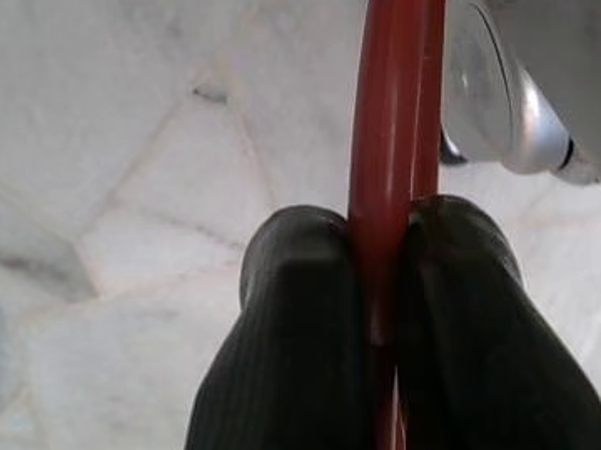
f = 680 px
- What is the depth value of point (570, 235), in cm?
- Point (570, 235) sits about 62.9 cm away.
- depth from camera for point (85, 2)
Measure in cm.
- Point (85, 2) sits about 60.4 cm away.
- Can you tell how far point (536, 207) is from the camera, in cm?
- It's roughly 62.2 cm from the lens.
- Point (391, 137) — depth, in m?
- Close to 0.088 m.
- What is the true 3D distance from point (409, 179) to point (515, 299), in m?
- Close to 0.025 m.
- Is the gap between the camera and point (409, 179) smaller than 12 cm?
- yes
